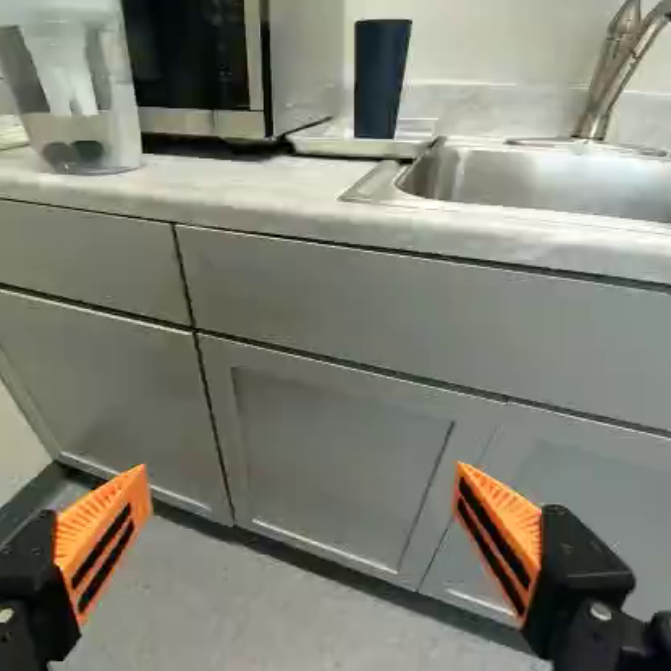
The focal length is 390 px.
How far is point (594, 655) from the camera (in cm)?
9.2
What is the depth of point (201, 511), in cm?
100.2
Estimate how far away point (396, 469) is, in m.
0.637
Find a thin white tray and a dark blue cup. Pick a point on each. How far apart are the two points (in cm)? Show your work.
Thin white tray: pixel (351, 144), depth ≈ 60.5 cm
Dark blue cup: pixel (380, 78), depth ≈ 60.9 cm
Gap across the image ≈ 12.1 cm
Depth gap = 60.9 − 60.5 = 0.4 cm
Straight-line distance = √(gap across the image² + depth gap²) = √(12.1² + 0.4²) = 12.1 cm
